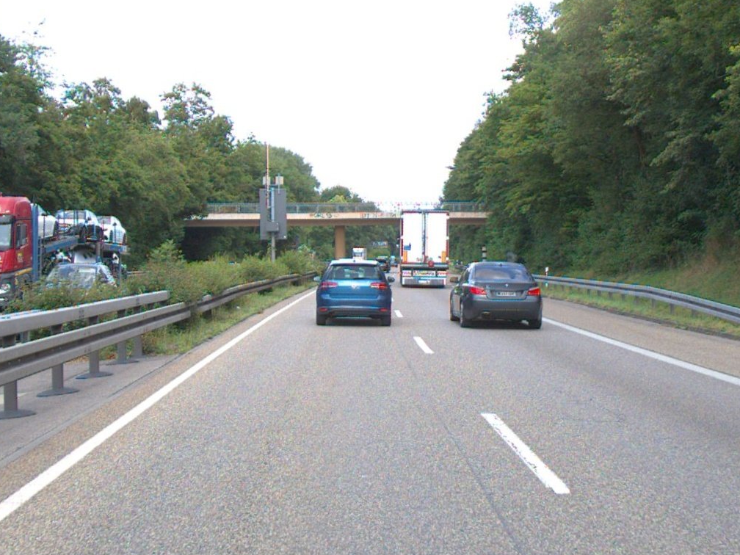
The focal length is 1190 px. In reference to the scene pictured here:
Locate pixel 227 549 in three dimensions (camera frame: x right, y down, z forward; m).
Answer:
(-0.78, 1.41, 6.48)

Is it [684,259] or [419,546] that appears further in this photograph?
[684,259]

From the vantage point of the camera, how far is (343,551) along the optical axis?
21.3 ft

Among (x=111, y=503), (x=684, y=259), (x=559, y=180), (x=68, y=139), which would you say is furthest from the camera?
(x=68, y=139)

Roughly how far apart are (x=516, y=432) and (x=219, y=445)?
2.79 metres

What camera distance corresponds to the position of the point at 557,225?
240 feet

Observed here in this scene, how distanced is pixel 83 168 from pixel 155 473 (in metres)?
65.2

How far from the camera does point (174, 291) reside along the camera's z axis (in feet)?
73.3

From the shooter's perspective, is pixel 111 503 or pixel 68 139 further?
pixel 68 139

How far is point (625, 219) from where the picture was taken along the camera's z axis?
53.9 meters

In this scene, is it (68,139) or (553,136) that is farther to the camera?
(68,139)

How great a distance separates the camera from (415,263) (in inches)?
2463

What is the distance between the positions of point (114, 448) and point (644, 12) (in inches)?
1183

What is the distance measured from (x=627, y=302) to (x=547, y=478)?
94.7ft

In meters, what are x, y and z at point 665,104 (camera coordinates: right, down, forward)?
(11.20, -6.26, 45.04)

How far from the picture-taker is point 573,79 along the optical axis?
161 ft

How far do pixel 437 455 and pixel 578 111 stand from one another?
136 ft

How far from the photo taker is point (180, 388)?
47.5 feet

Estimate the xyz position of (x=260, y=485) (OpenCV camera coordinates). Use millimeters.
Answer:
(-771, 1388, 8318)

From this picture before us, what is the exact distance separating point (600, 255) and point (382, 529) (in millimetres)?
54329

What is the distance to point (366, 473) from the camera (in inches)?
346

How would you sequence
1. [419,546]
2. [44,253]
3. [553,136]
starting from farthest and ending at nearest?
[553,136] → [44,253] → [419,546]

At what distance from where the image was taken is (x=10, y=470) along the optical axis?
889 centimetres
